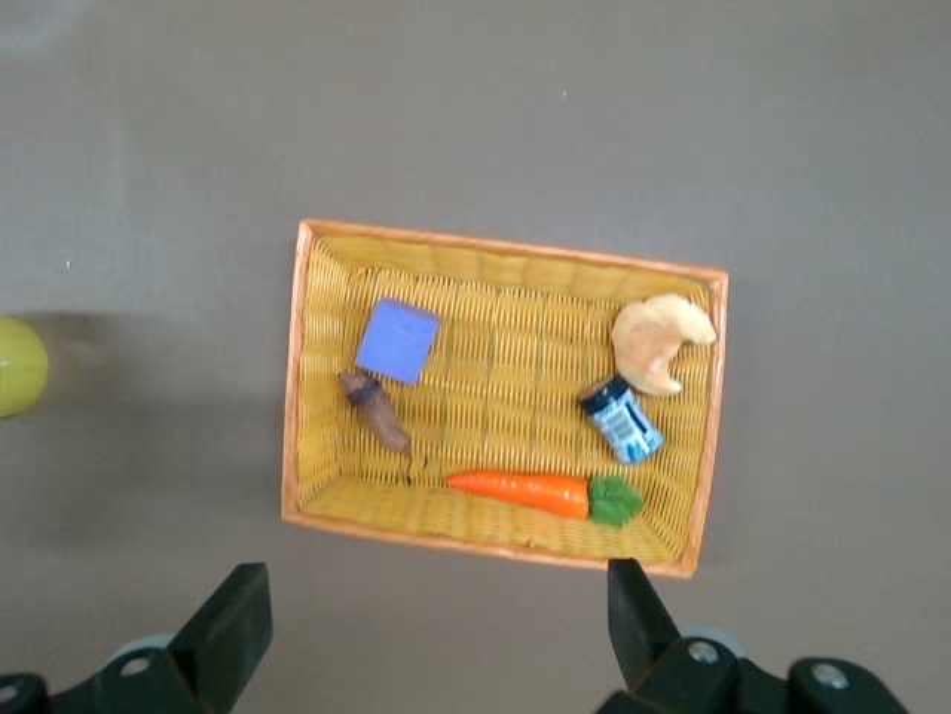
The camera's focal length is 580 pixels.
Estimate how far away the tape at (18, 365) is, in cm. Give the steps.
Actual span ≈ 9.2 cm
Edge pixels: (24, 323), (24, 411)
Apparent span = 411 − 323 = 88 px
Distance = focal length × actual span ÷ apparent span = 580 × 9.2 ÷ 88 = 60.6 cm
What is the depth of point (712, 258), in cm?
57.1
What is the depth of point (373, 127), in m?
0.578
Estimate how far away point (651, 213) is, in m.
0.571
